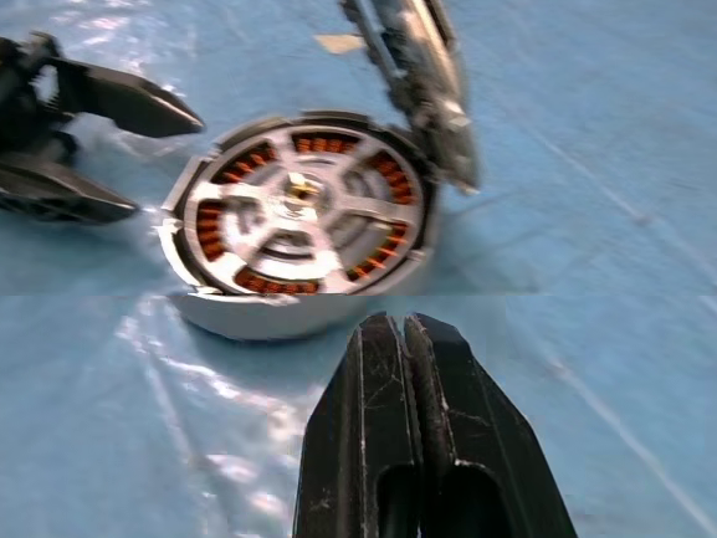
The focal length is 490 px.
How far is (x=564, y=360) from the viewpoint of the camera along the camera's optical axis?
0.157 m

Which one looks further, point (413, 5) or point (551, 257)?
point (551, 257)

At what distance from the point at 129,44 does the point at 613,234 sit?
0.933 feet

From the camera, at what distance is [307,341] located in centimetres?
16.8

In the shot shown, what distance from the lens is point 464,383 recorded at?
0.236ft

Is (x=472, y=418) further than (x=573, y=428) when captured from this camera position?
No

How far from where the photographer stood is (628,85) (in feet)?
0.754

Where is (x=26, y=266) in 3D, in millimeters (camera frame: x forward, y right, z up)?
(195, -137, 1)

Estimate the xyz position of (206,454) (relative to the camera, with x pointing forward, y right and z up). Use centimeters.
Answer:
(14.7, -4.7, -5.7)

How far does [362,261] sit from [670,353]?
0.102 m

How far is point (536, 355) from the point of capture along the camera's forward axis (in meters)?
0.159

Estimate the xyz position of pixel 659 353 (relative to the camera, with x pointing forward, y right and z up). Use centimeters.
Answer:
(15.7, 9.5, -2.7)

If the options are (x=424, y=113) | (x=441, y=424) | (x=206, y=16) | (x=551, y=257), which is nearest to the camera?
(x=441, y=424)

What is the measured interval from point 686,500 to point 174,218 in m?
0.172

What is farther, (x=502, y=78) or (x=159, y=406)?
(x=502, y=78)

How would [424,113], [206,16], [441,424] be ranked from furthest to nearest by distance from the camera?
[206,16] > [424,113] > [441,424]

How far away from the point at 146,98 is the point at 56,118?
0.047 meters

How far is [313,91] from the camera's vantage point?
244mm

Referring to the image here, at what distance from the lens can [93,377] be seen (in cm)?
16.4

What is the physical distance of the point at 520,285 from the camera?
17.4 centimetres

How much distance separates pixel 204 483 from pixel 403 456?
0.344 feet

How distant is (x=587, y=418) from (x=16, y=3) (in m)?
0.437

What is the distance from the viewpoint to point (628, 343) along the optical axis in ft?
0.522
